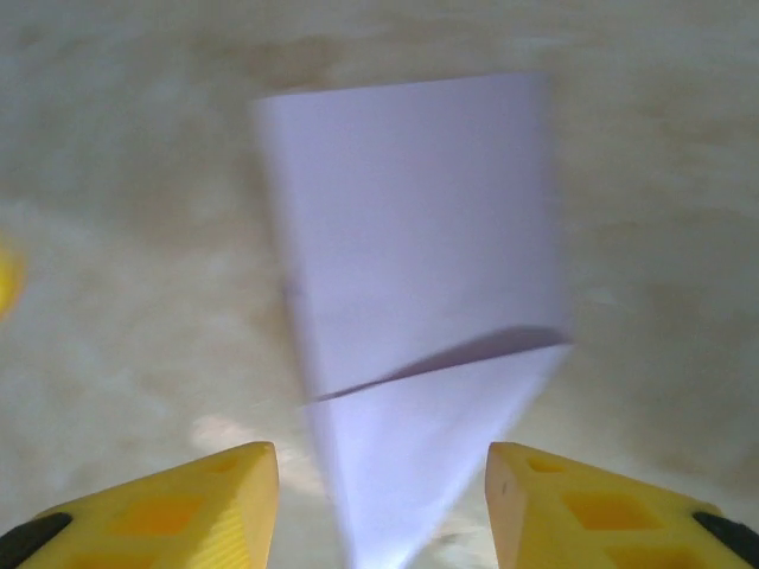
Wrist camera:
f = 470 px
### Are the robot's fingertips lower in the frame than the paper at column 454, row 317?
yep

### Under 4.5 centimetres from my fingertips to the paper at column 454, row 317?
nope

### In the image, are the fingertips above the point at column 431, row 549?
yep

